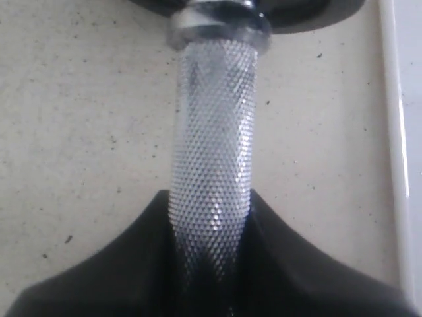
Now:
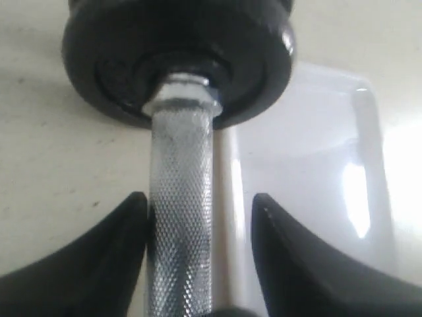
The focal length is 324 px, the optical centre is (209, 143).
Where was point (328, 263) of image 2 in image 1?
on the gripper
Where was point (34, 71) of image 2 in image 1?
out of view
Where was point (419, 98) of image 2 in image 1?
out of view
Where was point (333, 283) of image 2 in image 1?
on the gripper
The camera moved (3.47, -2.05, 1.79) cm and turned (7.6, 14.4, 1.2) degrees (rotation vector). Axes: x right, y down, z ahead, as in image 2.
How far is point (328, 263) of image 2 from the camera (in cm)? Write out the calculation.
Same point in image 1: it moves with the camera, so can't triangulate
Estimated depth ≈ 7.0 cm
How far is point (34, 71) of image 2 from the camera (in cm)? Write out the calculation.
Same point in image 1: out of view, so can't triangulate
Estimated depth ≈ 13.2 cm
